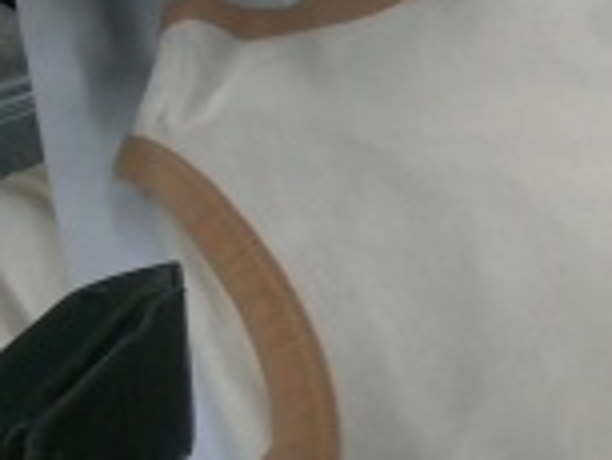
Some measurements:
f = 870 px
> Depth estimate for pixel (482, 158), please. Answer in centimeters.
Close to 21 cm.
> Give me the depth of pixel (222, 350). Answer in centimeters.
Pixel (222, 350) sits about 19 cm away.
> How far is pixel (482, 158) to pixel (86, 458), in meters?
Around 0.15 m, point to point.
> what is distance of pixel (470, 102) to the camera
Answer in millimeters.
I'd estimate 221 mm.
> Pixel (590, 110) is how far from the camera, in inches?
It's 8 in away.
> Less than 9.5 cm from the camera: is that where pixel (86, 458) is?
Yes
